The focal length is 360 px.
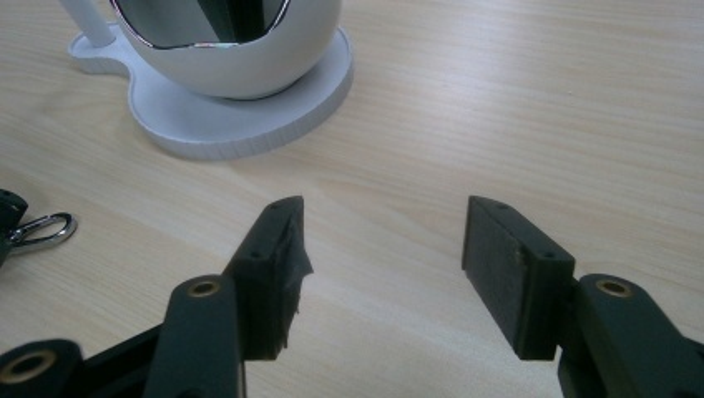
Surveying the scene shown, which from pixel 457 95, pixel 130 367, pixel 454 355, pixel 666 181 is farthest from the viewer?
pixel 457 95

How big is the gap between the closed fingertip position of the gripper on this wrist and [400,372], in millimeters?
74

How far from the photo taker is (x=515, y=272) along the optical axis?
7.7 cm

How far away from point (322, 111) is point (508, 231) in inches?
6.90

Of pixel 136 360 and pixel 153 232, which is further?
pixel 153 232

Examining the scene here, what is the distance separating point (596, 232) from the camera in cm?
17.2

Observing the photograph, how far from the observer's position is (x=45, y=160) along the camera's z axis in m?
0.247

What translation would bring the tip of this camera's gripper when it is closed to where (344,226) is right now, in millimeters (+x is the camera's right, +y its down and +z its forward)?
(-12, 8, 78)

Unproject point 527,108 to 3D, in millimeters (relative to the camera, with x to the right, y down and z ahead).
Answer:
(111, -57, 226)

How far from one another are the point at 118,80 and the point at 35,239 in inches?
5.96

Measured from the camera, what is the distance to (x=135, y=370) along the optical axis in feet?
0.201

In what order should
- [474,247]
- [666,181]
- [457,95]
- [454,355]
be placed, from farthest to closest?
1. [457,95]
2. [666,181]
3. [454,355]
4. [474,247]

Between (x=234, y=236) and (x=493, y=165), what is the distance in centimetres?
14.9

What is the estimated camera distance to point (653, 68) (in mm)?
236

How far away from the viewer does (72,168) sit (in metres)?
0.240

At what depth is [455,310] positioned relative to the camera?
0.159m

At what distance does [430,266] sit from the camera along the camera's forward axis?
17.2 cm

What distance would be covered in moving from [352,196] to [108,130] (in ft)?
0.627

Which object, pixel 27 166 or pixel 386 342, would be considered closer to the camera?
pixel 386 342

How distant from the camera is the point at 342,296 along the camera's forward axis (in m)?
0.168

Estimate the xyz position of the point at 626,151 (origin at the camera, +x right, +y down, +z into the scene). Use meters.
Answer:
(0.152, -0.026, 0.198)

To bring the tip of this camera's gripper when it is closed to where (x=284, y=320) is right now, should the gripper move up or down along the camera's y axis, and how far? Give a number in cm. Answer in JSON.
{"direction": "down", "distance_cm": 2.0}

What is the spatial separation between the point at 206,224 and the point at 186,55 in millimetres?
91

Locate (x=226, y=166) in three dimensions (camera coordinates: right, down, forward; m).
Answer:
(-0.078, -0.020, 0.225)

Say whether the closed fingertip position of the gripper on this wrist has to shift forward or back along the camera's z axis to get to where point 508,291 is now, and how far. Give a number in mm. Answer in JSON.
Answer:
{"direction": "back", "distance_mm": 32}

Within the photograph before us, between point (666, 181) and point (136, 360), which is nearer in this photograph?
point (136, 360)

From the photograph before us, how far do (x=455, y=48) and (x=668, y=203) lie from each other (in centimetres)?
16.9
